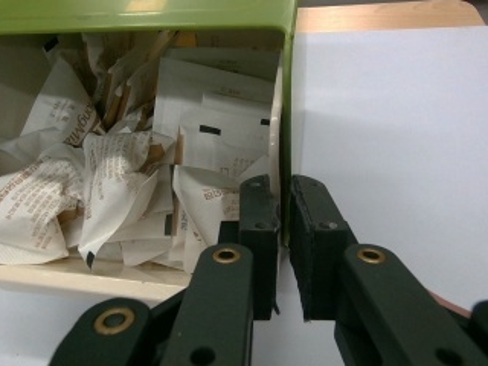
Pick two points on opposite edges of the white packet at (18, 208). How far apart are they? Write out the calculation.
Physical size ≈ 3.6 cm
Opposite edges: (0, 177), (49, 260)
Size in the image = √((49 − 0)² + (260 − 177)²) = 96 px
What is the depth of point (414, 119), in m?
0.24
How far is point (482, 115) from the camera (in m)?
0.23
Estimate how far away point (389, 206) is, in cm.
19.6
